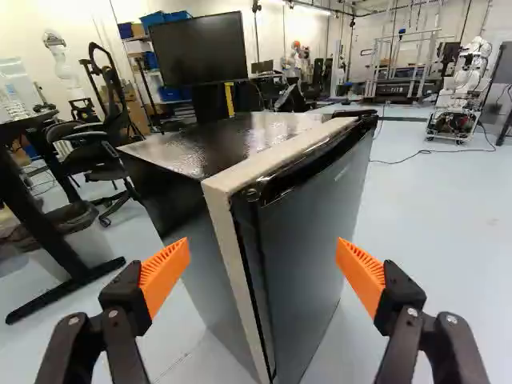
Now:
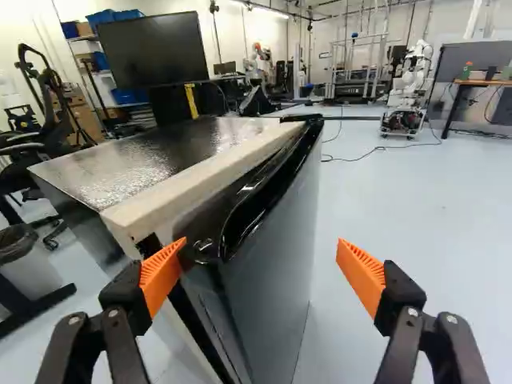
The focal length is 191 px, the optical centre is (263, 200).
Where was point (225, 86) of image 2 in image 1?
[261, 84]
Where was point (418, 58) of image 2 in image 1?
[473, 56]
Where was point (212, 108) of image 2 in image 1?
[248, 106]
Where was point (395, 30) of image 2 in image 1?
[448, 25]
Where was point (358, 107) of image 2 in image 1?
[401, 107]
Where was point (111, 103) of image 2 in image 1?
[158, 100]
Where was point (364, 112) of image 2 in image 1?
[408, 112]
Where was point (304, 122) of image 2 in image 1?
[356, 118]
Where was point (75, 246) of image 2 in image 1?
[125, 225]
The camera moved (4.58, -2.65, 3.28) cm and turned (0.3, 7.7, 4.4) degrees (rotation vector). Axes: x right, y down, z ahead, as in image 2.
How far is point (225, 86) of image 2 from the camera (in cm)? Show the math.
Same point in image 1: (261, 84)
Lens distortion: small
With the camera's turn undone = (261, 84) rotated by (-0.3, -7.7, -4.4) degrees = (226, 85)
Shift in x = 226 - 225 = 1 px, too small to triangulate
Estimated depth ≈ 628.0 cm
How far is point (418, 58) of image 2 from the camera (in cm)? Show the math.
Same point in image 1: (473, 56)
Lens distortion: too large to triangulate
Estimated depth ≈ 215.7 cm
